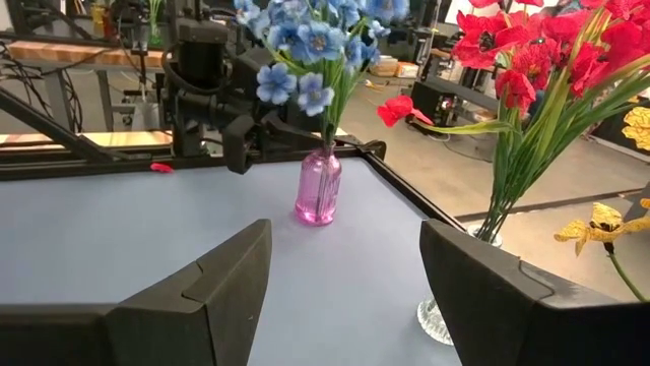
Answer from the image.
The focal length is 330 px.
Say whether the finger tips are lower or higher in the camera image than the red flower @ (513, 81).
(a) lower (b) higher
a
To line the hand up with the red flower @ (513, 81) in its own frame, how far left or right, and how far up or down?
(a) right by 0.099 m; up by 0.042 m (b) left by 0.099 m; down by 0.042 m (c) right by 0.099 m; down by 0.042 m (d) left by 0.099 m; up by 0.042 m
a
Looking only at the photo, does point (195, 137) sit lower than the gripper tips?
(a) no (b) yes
a
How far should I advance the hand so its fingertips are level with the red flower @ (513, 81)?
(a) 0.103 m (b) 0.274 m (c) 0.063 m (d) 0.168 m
a
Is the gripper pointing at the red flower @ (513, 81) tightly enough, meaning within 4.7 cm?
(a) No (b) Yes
a
